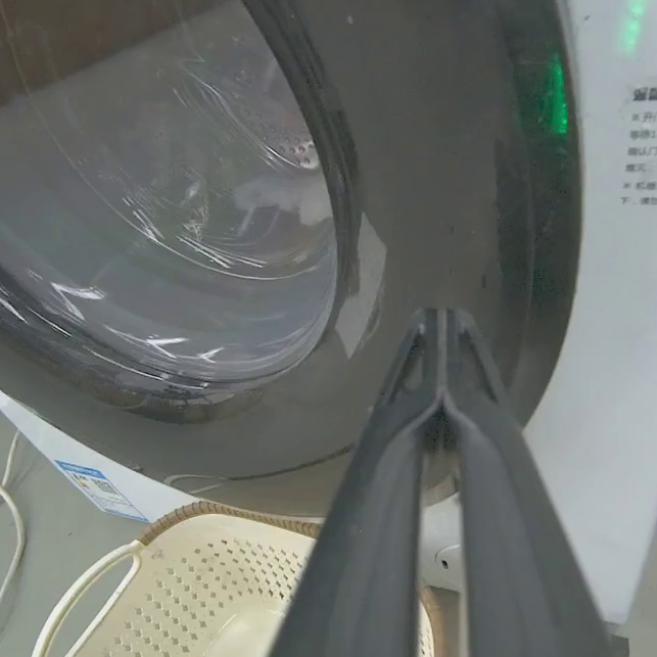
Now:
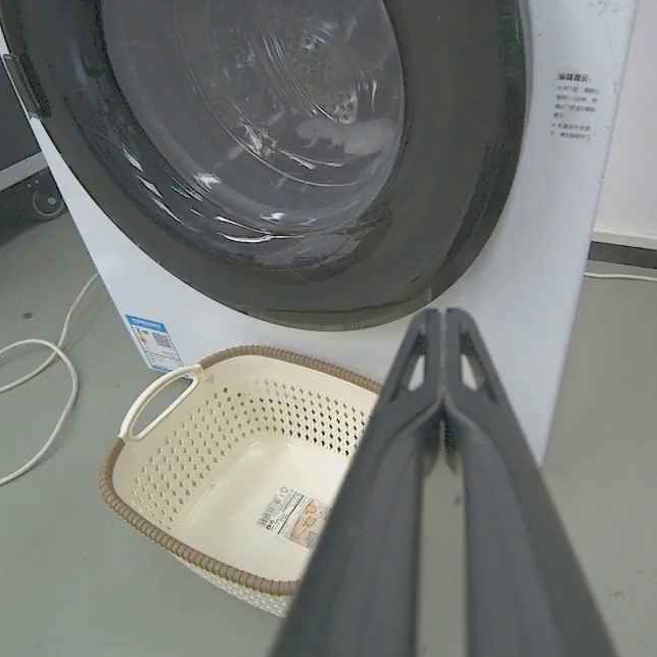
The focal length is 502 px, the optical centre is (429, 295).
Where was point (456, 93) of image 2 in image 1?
[432, 160]
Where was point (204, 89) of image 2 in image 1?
[63, 177]
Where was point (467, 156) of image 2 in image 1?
[471, 273]
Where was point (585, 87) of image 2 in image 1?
out of view
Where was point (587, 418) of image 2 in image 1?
out of view
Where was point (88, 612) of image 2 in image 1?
out of view
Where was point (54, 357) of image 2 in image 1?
out of view
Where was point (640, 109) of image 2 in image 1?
out of view
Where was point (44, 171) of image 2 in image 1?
out of view
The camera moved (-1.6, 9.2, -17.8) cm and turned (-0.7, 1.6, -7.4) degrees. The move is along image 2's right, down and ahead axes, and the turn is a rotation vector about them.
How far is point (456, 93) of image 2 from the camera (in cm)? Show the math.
Match in image 1: (432, 160)
Lens distortion: small
Without the rotation = (432, 160) rotated by (0.7, -1.6, 7.4) degrees = (436, 154)
Parallax in y = 154 − 93 = 61 px
Pixels from centre = 154 − 295 = -141 px
Depth = (focal length × move down − pixels from centre × move ahead) / parallax = (502 × 9.2 − (-141) × (-17.8)) / 61 = (4618.4 − 2509.8) / 61 = 2108.6 / 61 = 34.6 cm
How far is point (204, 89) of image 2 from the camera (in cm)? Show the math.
Match in image 1: (63, 177)
Lens distortion: too large to triangulate
Depth ≈ 49.9 cm
